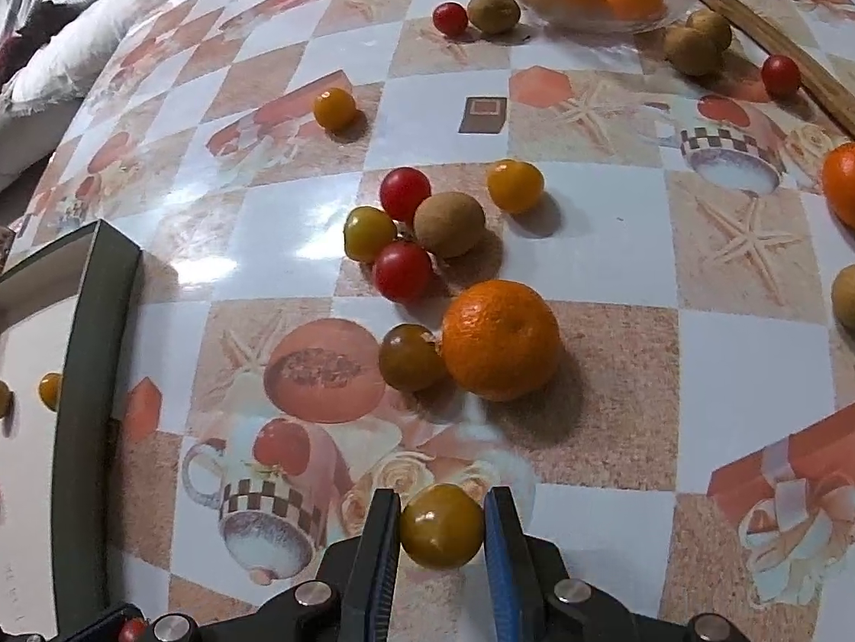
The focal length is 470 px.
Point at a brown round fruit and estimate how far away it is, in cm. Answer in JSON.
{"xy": [410, 362], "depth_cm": 15.3}
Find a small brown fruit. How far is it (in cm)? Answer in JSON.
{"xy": [448, 224], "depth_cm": 15.9}
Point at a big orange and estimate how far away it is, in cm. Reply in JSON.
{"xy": [498, 331], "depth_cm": 13.4}
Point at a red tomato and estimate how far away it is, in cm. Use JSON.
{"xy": [405, 186], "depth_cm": 16.9}
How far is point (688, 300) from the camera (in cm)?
15.1
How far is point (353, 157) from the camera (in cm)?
20.2
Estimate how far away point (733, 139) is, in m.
0.160
